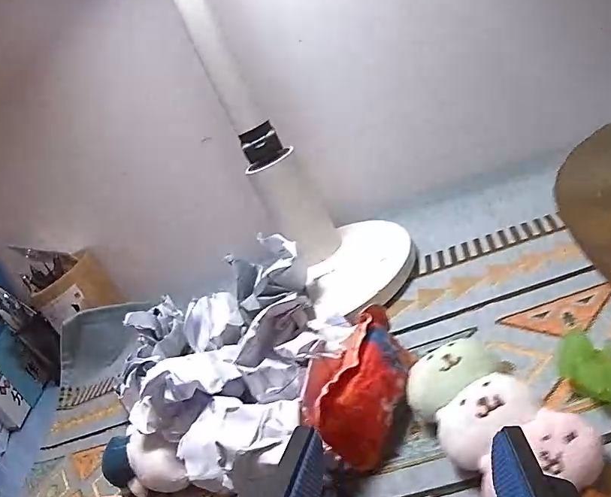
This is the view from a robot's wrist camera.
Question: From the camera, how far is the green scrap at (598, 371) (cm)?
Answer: Around 18.0cm.

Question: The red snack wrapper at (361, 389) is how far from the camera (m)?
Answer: It's 0.218m away.

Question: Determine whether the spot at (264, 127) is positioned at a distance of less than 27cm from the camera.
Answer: No

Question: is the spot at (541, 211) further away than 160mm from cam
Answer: Yes

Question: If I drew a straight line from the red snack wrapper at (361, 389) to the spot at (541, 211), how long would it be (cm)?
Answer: It's about 23.4cm.

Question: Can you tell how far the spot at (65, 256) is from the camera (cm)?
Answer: Looks like 47.5cm.

